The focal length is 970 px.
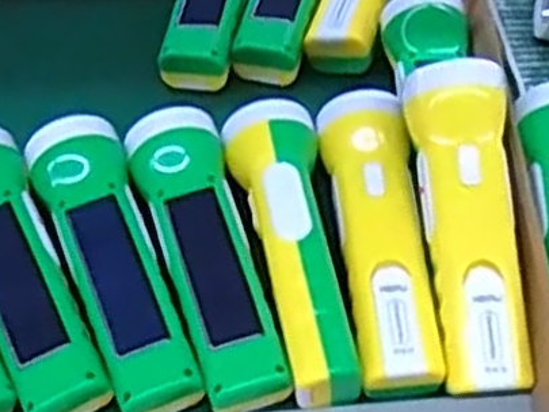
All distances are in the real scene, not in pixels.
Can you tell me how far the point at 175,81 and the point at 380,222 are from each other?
6.95 inches

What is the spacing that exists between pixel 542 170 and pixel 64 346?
0.260 meters

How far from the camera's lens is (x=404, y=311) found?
18.96 inches

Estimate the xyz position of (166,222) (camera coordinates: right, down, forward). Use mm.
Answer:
(-57, 9, 512)

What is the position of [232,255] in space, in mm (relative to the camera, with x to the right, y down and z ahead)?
(-22, 25, 496)

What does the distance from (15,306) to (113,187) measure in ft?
0.270

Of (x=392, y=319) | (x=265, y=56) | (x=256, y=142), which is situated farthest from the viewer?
(x=265, y=56)

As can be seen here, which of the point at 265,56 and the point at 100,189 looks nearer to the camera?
the point at 100,189

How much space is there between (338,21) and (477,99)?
13.7cm

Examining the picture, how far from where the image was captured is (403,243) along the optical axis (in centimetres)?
50.4

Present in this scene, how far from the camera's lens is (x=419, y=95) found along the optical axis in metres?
0.510

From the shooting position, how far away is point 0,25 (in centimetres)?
74.1

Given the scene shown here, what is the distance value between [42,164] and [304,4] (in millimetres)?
205

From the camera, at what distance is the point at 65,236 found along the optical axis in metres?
0.505

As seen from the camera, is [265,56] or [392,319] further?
[265,56]

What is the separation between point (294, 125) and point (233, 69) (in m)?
0.107

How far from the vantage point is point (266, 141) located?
52.6 cm

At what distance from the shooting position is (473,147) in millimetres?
494

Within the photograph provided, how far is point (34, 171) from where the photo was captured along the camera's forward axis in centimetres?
52.5

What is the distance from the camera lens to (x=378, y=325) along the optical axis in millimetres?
477

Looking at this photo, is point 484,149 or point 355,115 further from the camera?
point 355,115

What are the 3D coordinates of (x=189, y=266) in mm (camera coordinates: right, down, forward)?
(-44, 31, 493)

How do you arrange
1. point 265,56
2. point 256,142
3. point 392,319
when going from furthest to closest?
point 265,56, point 256,142, point 392,319
